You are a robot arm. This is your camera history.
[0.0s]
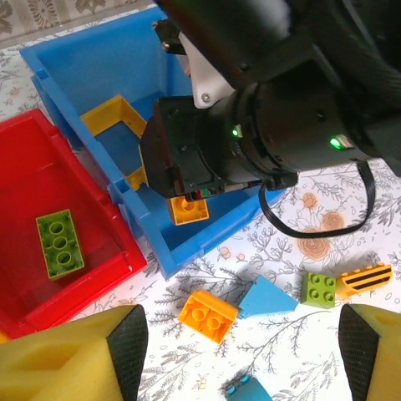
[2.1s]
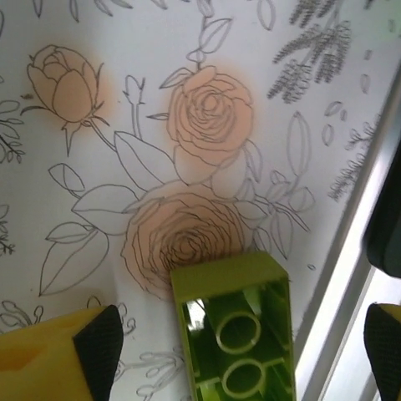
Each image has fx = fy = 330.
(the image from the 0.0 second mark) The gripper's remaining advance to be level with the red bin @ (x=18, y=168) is 25.0 cm.
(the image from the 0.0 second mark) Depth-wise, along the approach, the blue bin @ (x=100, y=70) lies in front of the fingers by 31.1 cm.
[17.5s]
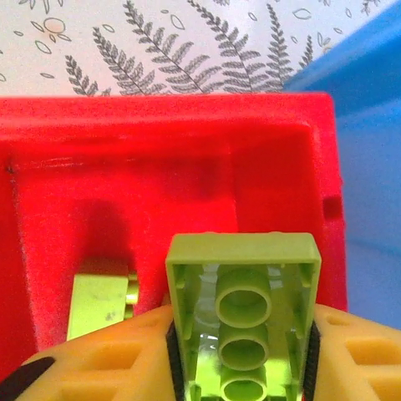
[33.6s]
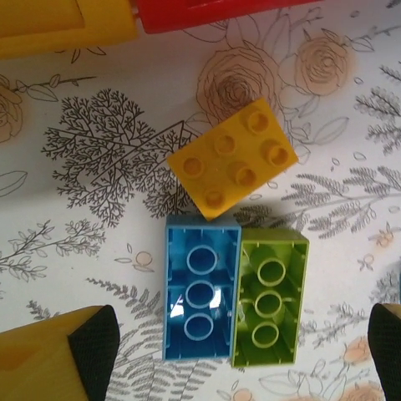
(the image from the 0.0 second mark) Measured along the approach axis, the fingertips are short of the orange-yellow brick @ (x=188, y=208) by 17.1 cm.
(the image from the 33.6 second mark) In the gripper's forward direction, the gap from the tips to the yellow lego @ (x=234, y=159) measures 6.0 cm.
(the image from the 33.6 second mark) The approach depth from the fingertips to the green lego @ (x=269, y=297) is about 5.0 cm.
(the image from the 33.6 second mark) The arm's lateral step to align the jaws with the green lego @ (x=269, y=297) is 1.4 cm to the right.
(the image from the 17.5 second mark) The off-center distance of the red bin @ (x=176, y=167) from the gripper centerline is 3.1 cm to the left.
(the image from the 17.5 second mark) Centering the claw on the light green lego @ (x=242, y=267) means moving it 0.0 cm to the left and 2.7 cm up.
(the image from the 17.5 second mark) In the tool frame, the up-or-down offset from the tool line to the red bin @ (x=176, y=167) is 1.8 cm up.
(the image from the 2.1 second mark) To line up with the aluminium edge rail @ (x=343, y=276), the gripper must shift right.
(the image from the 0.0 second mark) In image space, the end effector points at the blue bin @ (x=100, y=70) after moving up.
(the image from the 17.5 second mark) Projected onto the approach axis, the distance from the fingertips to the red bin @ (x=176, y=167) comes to 7.9 cm.
